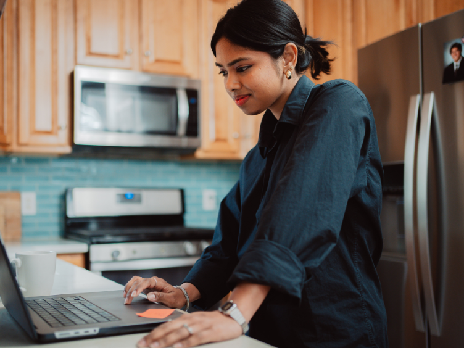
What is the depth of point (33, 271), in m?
0.903
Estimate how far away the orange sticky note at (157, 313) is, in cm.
73.1
